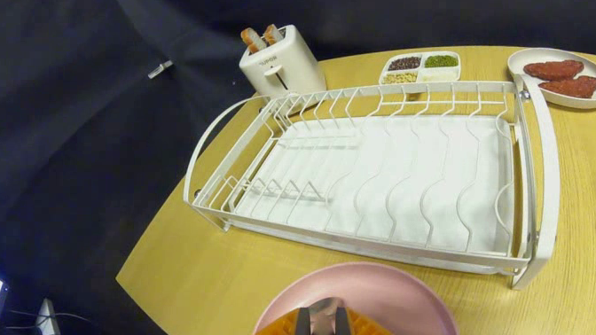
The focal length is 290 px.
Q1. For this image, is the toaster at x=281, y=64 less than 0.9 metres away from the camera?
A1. yes

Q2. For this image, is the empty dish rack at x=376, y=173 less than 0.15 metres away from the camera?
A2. no

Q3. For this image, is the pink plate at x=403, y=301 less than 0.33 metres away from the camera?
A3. yes

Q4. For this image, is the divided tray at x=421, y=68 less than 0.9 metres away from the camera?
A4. yes

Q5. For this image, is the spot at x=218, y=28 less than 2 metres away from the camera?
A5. yes

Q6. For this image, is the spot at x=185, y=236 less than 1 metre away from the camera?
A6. yes

